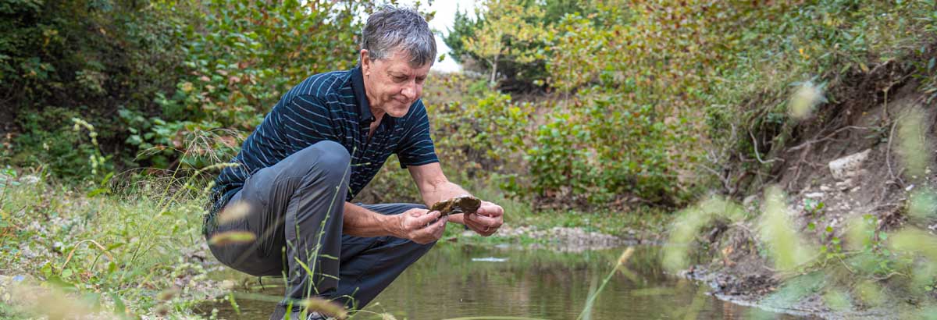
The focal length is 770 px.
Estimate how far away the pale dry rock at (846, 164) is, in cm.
443.4
